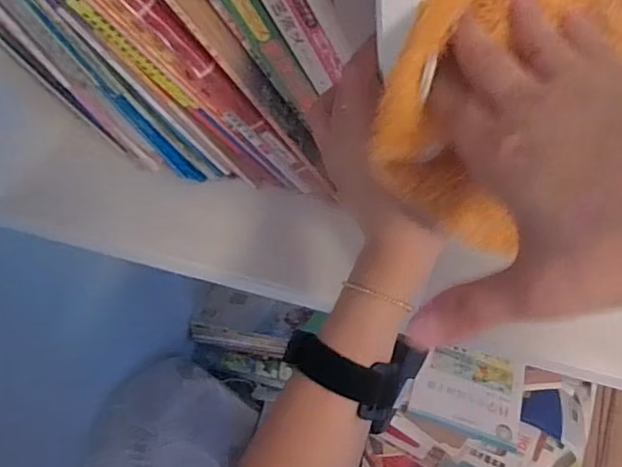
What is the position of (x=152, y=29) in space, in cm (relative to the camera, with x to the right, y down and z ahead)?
(-10.9, -14.5, 45.0)

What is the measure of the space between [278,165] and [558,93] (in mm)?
369

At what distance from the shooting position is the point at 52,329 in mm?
734

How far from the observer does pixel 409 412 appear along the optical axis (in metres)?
0.754

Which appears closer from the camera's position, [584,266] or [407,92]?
[584,266]

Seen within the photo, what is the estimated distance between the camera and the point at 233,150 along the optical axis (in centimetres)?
54.2

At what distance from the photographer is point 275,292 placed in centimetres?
50.8

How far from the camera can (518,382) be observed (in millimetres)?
784

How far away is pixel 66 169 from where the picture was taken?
2.172ft

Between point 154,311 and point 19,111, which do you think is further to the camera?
point 154,311

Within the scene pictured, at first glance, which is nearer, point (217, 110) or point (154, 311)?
point (217, 110)

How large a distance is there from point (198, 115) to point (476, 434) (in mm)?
571

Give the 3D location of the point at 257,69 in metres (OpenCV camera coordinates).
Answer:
(-0.037, -0.129, 0.476)

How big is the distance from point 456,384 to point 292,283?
41.7 cm

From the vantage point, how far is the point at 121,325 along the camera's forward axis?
846mm

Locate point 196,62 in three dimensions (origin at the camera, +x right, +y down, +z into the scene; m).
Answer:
(-0.080, -0.128, 0.461)

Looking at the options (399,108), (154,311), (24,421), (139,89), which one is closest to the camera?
(399,108)

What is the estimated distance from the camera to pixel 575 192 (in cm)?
14.5

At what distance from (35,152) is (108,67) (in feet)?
0.551

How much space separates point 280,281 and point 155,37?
0.704ft

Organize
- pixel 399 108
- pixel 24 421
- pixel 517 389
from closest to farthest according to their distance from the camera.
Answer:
1. pixel 399 108
2. pixel 24 421
3. pixel 517 389

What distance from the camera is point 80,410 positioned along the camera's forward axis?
0.787m
